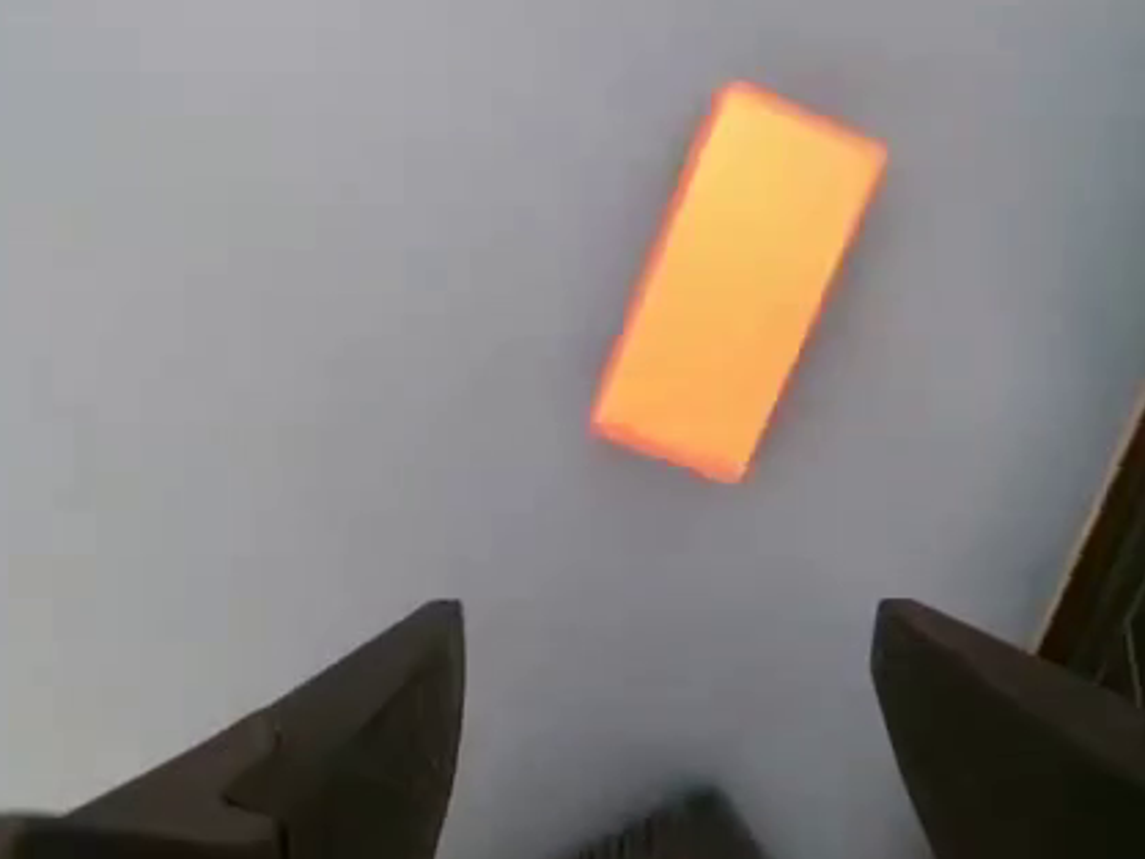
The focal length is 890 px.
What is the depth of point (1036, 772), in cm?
7.3
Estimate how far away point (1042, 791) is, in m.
0.073
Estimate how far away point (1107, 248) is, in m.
0.166
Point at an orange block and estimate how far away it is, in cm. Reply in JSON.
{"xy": [737, 281], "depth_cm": 15.2}
